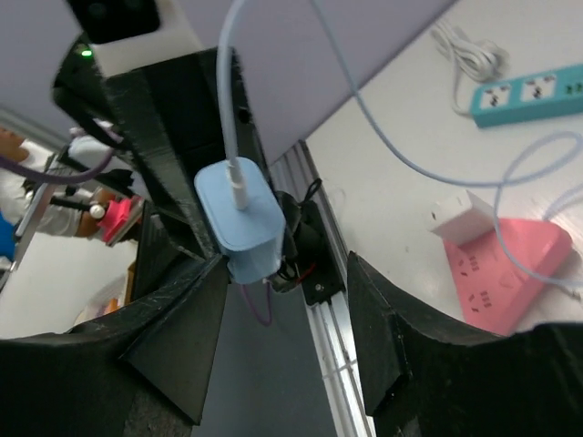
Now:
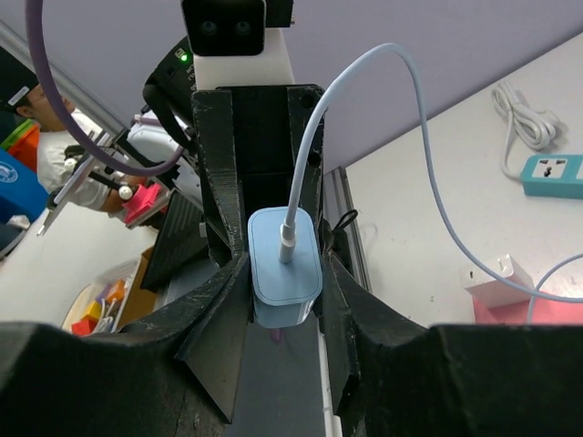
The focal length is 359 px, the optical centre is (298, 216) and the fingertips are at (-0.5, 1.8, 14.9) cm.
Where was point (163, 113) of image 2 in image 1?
[80, 115]
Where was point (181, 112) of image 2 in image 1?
[99, 110]
